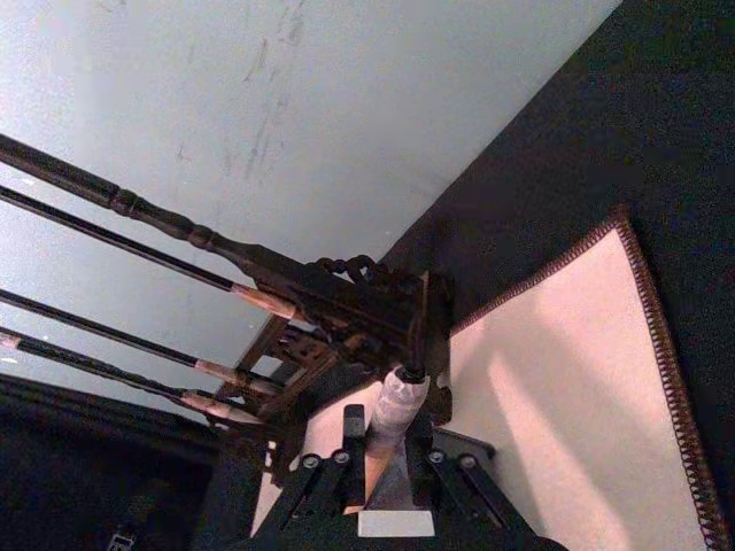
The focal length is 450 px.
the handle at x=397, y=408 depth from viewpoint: 14.4 centimeters.
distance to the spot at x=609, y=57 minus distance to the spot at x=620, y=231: 6.1 centimeters.
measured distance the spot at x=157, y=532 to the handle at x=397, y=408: 103.7 centimeters.
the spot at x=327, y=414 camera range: 43.8 centimeters.
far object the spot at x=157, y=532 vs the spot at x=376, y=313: The spot at x=157, y=532.
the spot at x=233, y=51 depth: 32.7 centimeters.
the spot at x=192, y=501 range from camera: 99.4 centimeters.
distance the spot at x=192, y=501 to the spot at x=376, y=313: 95.2 centimeters.
